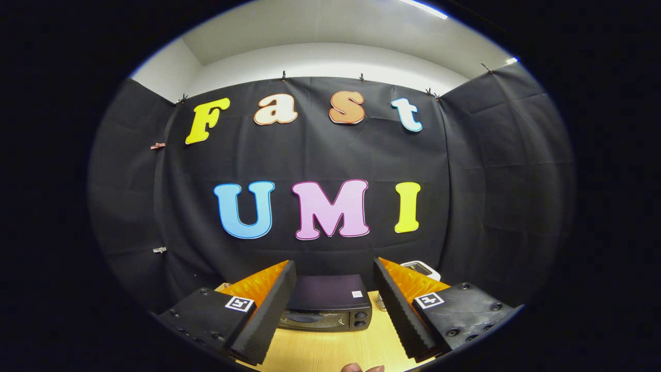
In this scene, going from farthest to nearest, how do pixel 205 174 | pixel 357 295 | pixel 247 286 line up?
pixel 205 174 → pixel 357 295 → pixel 247 286

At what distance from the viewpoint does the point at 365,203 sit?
78.5 centimetres

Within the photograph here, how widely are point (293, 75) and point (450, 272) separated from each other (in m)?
1.84

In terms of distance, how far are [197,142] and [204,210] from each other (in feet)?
1.58

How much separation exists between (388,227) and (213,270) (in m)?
1.06

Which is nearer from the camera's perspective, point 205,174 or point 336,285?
point 336,285

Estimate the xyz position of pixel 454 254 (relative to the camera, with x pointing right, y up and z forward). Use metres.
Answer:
(0.755, -0.478, 0.763)

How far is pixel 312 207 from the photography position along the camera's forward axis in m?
0.76

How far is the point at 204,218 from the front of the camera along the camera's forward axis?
2.246 feet

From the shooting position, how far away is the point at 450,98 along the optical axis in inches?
31.88

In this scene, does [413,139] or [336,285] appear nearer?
[336,285]

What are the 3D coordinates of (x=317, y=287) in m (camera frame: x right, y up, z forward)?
(-0.062, -0.390, 0.473)

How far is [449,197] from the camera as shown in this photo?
0.84 metres

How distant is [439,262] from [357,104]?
48.75 inches

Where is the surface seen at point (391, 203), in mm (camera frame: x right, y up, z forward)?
(282, -87, 799)

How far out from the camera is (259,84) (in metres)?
0.78

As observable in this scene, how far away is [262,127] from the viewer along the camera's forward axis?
0.77m

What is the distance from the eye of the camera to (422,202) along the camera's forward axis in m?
0.82

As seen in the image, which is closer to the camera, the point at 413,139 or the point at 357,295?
the point at 357,295

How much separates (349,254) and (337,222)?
19.8 centimetres

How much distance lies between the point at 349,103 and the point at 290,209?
0.74m

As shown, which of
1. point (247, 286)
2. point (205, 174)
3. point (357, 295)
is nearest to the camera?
point (247, 286)

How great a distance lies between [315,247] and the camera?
74.4 cm
